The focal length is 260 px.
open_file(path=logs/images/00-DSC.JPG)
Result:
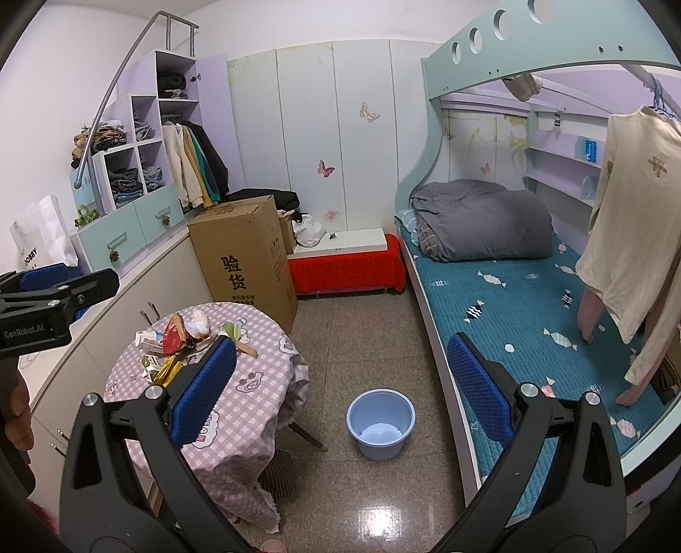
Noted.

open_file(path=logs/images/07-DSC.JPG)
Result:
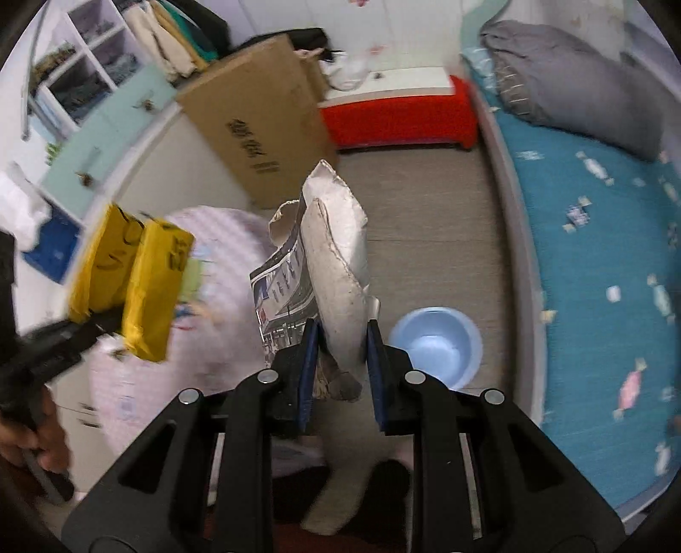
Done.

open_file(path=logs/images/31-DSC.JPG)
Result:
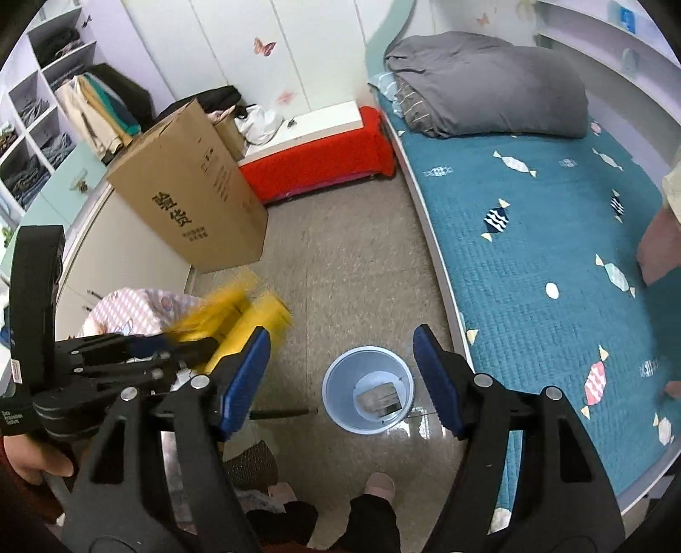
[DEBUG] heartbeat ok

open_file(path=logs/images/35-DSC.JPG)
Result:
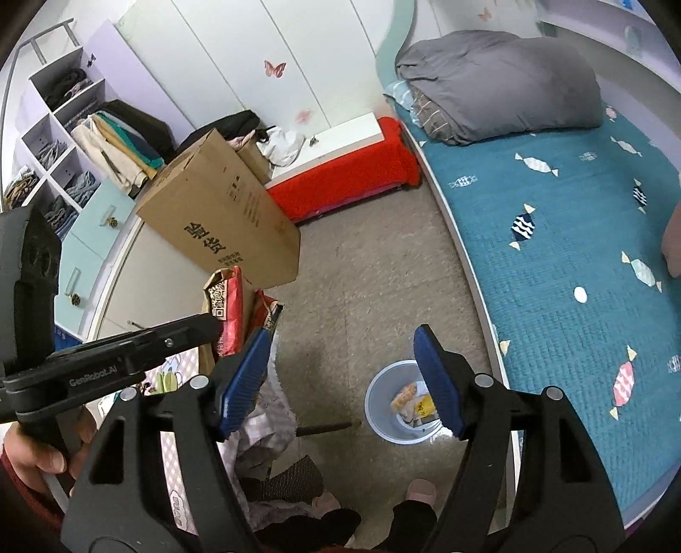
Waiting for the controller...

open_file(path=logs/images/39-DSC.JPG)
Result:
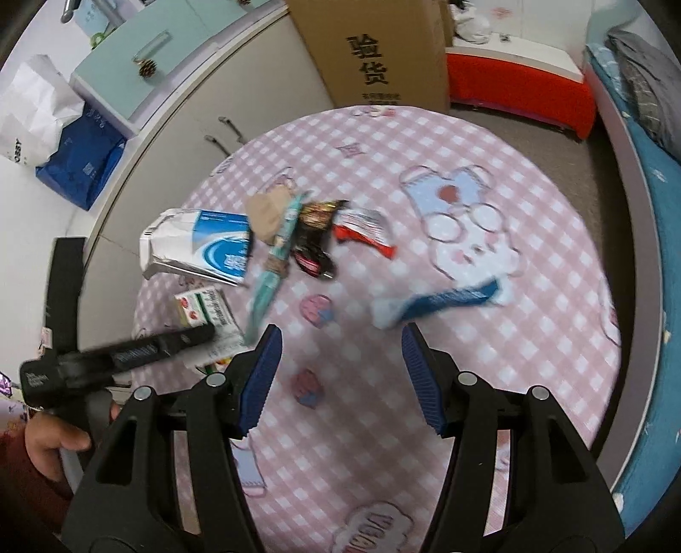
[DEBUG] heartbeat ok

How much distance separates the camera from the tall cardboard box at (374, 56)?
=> about 689 millimetres
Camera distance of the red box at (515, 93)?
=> about 831 millimetres
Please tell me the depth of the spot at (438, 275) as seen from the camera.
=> about 195 millimetres
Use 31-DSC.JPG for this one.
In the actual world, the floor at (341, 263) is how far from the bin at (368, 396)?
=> about 606 millimetres
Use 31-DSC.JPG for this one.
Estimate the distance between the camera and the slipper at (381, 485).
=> about 640 millimetres
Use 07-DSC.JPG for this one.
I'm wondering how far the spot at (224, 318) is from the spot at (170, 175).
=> about 900 millimetres
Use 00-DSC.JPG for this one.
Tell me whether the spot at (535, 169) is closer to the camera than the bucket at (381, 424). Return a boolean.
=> false
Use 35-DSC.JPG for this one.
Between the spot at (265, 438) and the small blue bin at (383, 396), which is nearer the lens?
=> the spot at (265, 438)
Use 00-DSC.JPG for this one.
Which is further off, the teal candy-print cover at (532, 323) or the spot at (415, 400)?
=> the spot at (415, 400)
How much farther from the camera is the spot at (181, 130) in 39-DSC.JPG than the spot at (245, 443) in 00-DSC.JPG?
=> 122 millimetres
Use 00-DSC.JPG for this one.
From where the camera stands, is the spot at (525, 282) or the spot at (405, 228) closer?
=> the spot at (525, 282)
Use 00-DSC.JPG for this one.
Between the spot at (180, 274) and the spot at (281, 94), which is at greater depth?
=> the spot at (281, 94)
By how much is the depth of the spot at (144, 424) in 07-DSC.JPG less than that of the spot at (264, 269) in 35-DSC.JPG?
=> 1055 millimetres
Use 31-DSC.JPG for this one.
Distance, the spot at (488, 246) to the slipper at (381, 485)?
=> about 833 millimetres
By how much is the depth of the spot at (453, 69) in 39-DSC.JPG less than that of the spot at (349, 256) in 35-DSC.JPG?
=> 486 millimetres
